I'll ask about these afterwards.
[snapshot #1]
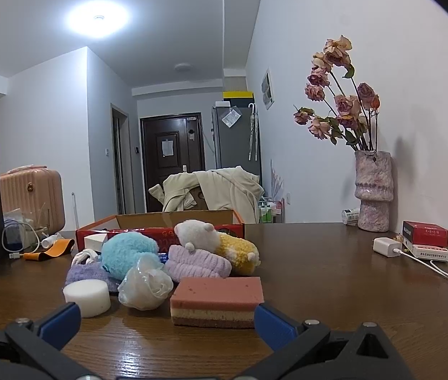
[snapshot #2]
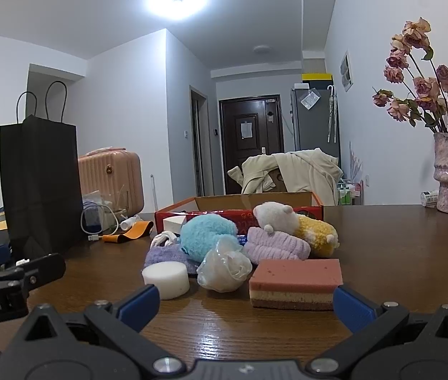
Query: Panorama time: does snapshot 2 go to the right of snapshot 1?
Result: no
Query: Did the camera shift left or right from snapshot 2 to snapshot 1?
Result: right
